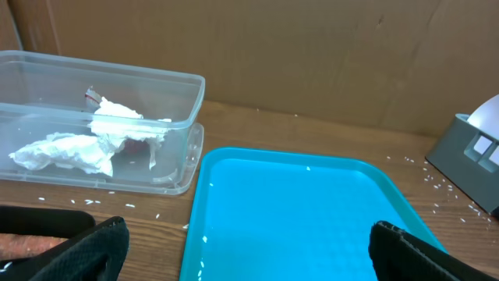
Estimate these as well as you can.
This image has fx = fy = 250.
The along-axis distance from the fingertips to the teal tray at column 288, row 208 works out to 8 in.
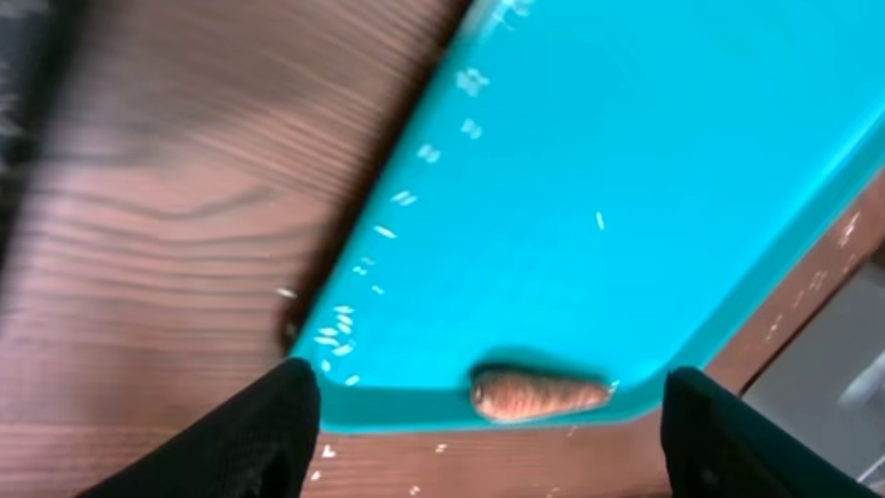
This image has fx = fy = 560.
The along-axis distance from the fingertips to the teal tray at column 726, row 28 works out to 7 in.
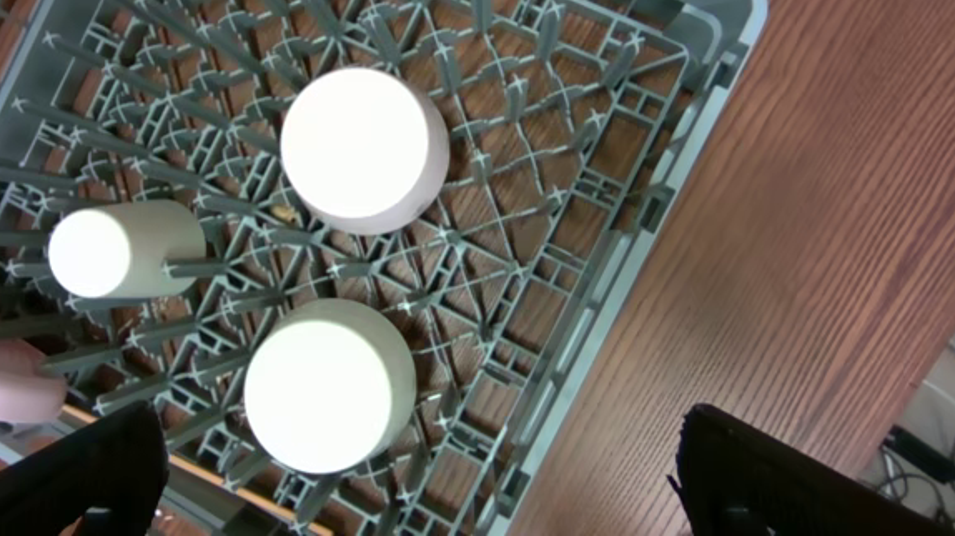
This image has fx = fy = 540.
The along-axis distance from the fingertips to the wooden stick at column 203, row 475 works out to 9 in.
